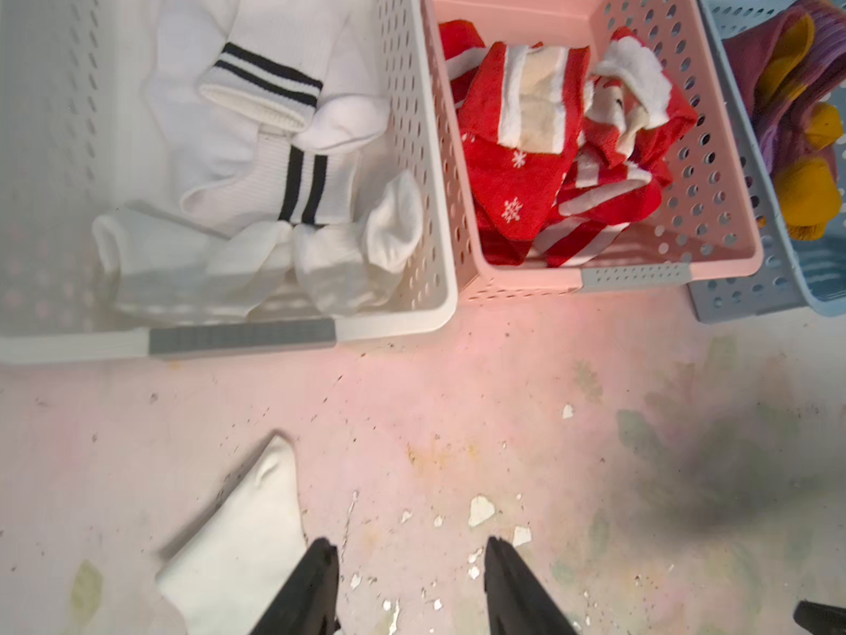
[request] Which way should the white basket at column 72, row 150 slide to reach the nearer side edge of the photo, right or left?
[reply] Left.
[request] Which side of the gripper, right or left, faces toward the white sock at column 265, row 79 in the camera image?
[reply] Left.
[request] If you push the white sock at column 265, row 79 sideways from its right side, as seen from the camera, does it move away from the gripper or toward the gripper?
[reply] Away from the gripper.
